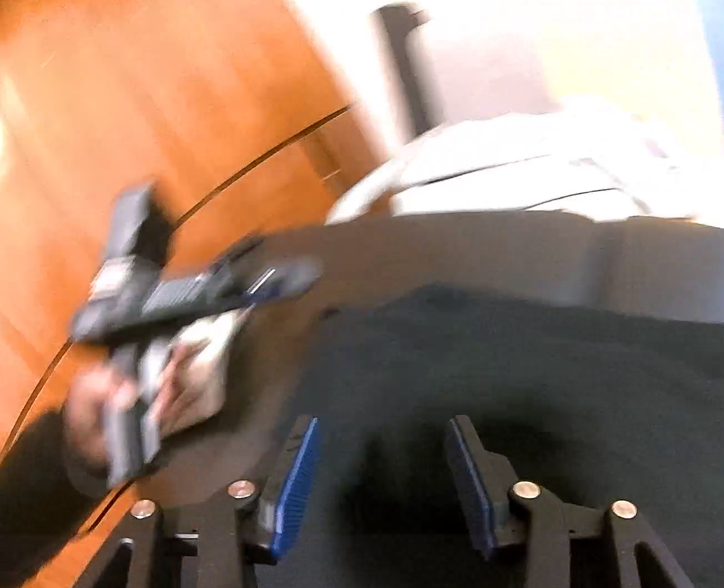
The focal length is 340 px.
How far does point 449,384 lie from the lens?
19.2 centimetres

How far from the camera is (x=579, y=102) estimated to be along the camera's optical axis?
1.850 ft

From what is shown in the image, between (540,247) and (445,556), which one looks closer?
(445,556)

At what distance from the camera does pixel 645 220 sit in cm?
24.6

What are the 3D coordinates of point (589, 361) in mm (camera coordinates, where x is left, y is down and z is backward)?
(-127, 35, -159)

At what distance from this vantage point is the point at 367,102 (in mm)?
1284

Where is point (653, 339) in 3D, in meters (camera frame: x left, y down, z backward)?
(-0.171, 0.021, -0.147)

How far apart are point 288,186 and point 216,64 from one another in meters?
0.570

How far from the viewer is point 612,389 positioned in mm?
138

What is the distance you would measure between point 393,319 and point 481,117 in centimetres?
77.9

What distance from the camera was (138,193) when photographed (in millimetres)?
191

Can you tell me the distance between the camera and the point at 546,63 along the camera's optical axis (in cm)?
57.6

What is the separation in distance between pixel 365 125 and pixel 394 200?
0.846 metres

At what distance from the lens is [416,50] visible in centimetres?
80.4

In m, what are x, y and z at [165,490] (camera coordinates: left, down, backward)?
(0.220, 0.205, -0.284)

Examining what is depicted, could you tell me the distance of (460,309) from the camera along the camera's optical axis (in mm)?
242

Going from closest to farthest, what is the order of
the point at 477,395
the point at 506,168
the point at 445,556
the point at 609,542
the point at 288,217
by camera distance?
the point at 609,542, the point at 445,556, the point at 477,395, the point at 506,168, the point at 288,217

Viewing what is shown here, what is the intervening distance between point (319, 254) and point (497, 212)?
0.277m

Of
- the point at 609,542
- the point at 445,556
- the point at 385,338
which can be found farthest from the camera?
the point at 385,338

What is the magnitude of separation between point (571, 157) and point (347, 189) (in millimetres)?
1010

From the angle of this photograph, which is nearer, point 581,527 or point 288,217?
point 581,527

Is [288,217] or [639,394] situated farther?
[288,217]

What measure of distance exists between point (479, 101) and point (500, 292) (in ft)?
2.406
